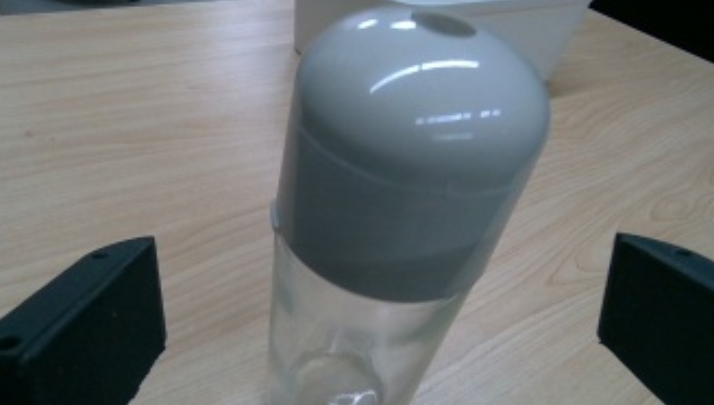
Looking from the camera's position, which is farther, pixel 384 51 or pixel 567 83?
pixel 567 83

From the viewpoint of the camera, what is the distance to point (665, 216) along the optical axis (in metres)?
0.363

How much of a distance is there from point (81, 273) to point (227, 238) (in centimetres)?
20.3

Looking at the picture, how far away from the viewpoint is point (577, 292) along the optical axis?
289mm

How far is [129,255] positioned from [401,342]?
80 mm

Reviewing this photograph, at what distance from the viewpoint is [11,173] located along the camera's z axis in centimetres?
28.3

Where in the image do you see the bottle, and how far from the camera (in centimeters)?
(392,234), 10.2 centimeters

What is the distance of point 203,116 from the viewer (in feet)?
1.193

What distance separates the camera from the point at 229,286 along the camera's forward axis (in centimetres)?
24.8

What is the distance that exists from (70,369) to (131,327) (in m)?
0.016

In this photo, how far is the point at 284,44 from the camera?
48.1 centimetres

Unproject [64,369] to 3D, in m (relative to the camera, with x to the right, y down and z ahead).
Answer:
(-0.039, 0.022, 0.060)

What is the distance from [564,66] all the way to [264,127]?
374mm

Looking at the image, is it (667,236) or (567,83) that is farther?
(567,83)

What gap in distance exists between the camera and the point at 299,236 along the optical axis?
0.382 ft

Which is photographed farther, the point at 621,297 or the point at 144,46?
the point at 144,46

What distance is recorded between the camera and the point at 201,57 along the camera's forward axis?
1.428 feet

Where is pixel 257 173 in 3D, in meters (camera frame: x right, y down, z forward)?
(-0.068, -0.020, 0.322)
